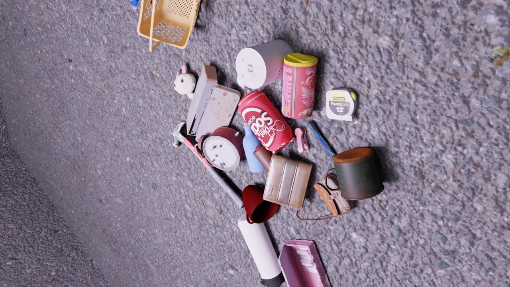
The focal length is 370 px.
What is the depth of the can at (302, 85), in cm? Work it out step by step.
Edges: (300, 52), (297, 118)
Real span ≈ 13.5 cm
Span in pixels = sqrt((300 - 297)^2 + (118 - 52)^2) = 66 px
Depth = focal length * real span / span in pixels = 370 * 13.5 / 66 = 75.7 cm
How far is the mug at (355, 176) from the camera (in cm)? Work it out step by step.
Edges: (351, 148), (364, 199)
Real span ≈ 10.3 cm
Span in pixels = sqrt((364 - 351)^2 + (199 - 148)^2) = 53 px
Depth = focal length * real span / span in pixels = 370 * 10.3 / 53 = 71.9 cm
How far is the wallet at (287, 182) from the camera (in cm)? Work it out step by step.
Edges: (292, 159), (280, 205)
Real span ≈ 11.2 cm
Span in pixels = sqrt((292 - 280)^2 + (205 - 159)^2) = 48 px
Depth = focal length * real span / span in pixels = 370 * 11.2 / 48 = 86.3 cm
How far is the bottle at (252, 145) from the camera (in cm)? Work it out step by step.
Edges: (245, 122), (259, 172)
Real span ≈ 13.2 cm
Span in pixels = sqrt((259 - 245)^2 + (172 - 122)^2) = 52 px
Depth = focal length * real span / span in pixels = 370 * 13.2 / 52 = 93.9 cm
